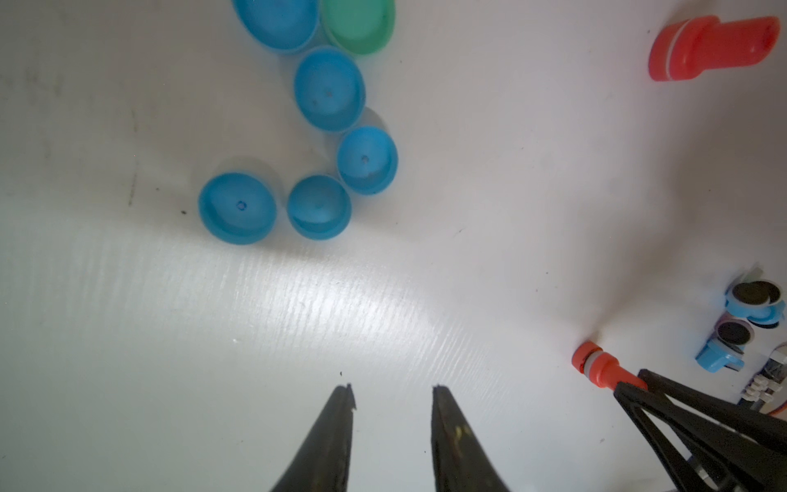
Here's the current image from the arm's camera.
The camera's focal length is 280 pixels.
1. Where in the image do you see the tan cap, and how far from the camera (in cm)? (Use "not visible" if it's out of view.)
not visible
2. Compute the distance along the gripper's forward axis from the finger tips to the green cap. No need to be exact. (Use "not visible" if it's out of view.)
6 cm
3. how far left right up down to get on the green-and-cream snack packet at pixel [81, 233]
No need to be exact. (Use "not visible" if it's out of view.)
not visible
